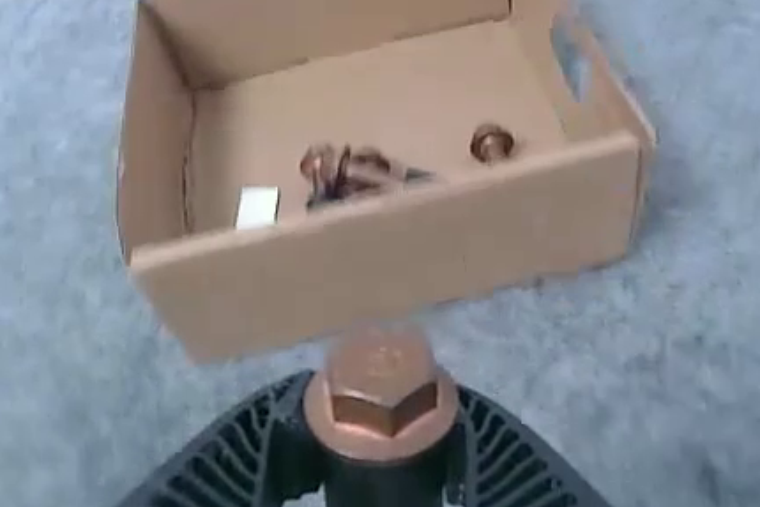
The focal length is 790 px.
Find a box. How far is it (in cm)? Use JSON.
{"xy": [410, 32], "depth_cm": 44.3}
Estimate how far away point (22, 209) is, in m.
0.397
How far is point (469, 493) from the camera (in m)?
0.101
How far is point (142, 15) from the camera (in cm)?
38.5
